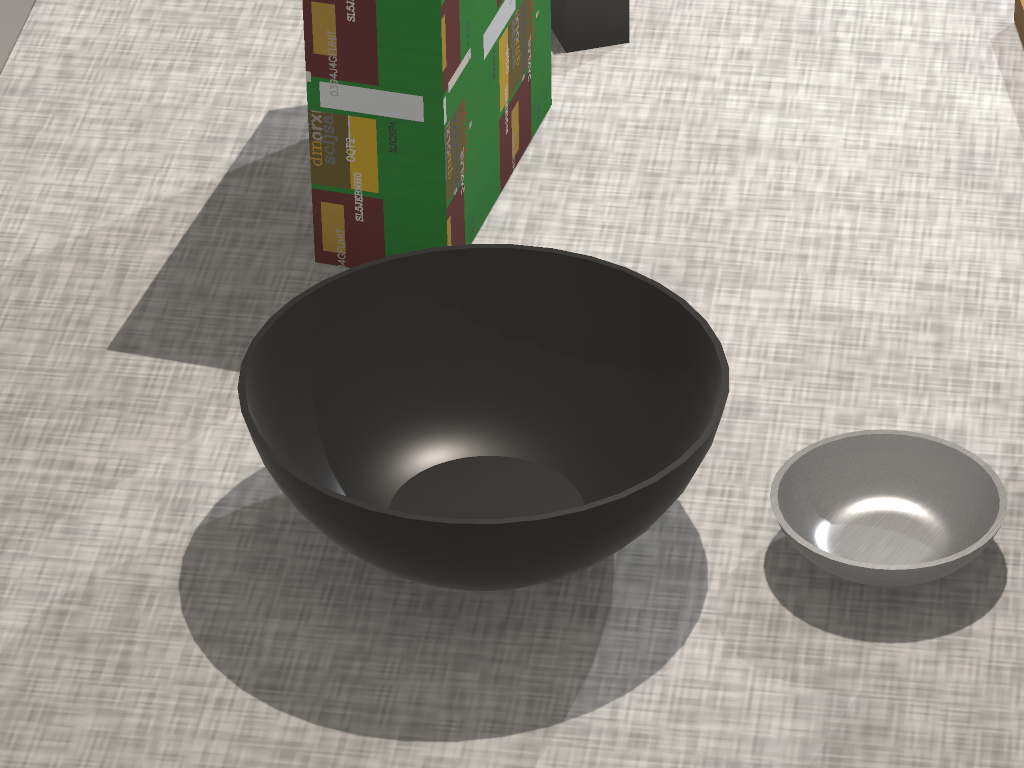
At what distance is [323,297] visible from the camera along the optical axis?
1.76m

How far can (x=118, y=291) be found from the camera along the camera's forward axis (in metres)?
1.88

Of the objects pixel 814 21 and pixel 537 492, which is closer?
pixel 537 492

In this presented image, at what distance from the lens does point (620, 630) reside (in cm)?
168.0

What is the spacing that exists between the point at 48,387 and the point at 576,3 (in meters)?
0.36

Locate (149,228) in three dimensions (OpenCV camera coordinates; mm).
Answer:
(-162, -70, 1924)

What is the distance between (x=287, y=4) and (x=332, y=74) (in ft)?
0.84

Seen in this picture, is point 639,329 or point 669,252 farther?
point 669,252

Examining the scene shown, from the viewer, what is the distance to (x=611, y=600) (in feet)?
5.56

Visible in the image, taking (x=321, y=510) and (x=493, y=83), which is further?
(x=493, y=83)

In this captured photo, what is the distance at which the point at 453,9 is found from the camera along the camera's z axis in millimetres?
1822

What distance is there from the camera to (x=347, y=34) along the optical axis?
1.83m

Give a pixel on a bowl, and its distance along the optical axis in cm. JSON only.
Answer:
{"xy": [888, 506], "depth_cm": 173.7}

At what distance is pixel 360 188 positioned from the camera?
186.9cm

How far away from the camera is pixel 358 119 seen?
1848mm

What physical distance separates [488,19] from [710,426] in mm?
286

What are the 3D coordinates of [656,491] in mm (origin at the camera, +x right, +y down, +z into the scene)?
(55, 41, 1647)

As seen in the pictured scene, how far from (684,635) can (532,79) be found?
0.38m
